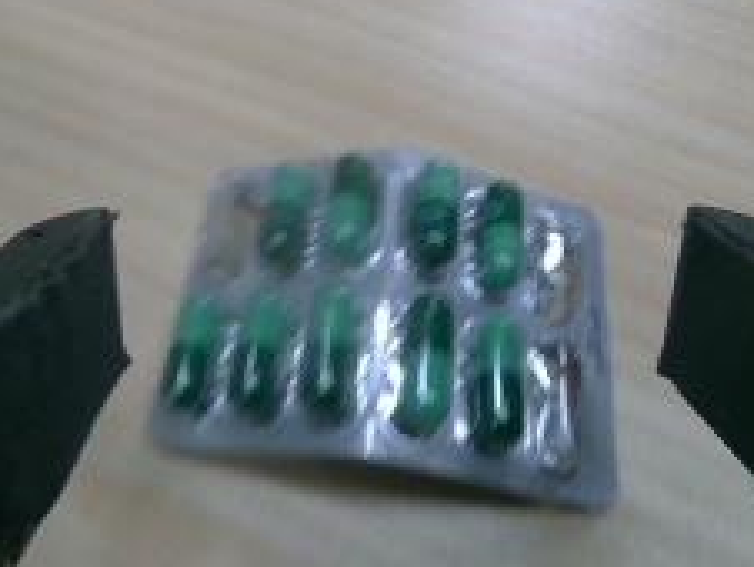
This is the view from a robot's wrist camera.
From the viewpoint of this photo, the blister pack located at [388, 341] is 0.12 m away.
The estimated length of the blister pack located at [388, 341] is 0.08 m.
